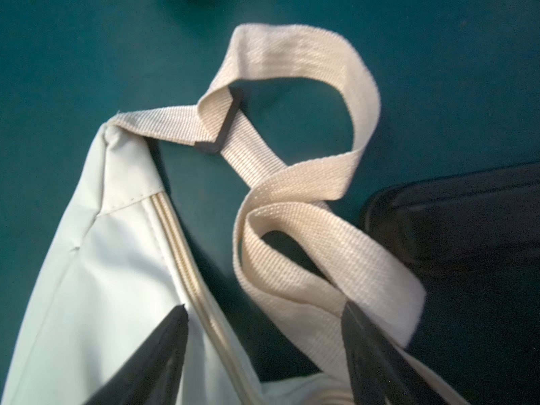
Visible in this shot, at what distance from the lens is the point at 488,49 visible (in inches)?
5.36

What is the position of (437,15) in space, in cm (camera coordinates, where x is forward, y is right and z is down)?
(13.9, 10.1, -10.6)

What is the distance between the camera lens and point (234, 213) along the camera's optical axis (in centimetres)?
12.2

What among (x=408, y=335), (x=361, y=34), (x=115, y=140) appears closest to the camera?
(x=408, y=335)

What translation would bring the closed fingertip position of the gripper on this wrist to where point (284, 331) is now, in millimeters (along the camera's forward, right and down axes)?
(6, 11, 6)

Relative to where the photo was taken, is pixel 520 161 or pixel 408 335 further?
pixel 520 161

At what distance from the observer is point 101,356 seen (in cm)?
10.1

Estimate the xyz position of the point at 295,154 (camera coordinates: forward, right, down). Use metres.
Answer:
(0.125, 0.013, -0.025)

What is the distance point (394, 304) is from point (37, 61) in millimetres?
247

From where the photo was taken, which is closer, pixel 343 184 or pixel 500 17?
pixel 343 184

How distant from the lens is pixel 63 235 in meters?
0.115

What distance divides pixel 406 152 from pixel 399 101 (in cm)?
2.9

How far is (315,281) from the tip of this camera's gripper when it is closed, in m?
0.029

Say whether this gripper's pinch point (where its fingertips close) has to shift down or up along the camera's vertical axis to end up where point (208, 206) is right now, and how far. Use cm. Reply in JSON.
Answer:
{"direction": "up", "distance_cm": 4.6}

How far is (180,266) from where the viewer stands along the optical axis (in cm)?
10.8

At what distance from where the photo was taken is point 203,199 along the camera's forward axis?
0.123m

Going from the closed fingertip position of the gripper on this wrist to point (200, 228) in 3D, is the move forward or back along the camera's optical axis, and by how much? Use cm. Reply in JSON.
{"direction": "forward", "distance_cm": 2.4}

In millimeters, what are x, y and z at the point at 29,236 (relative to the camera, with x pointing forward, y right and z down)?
(122, -137, 18)

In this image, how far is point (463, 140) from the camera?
127mm

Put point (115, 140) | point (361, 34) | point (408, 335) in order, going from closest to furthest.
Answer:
1. point (408, 335)
2. point (115, 140)
3. point (361, 34)

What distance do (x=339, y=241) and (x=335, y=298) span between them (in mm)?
23

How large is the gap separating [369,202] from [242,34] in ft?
0.321

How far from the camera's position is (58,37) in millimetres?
144

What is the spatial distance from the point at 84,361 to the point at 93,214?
0.208 ft

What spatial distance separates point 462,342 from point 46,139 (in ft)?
0.816

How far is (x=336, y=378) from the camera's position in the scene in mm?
102

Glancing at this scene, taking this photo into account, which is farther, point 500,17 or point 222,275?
point 500,17
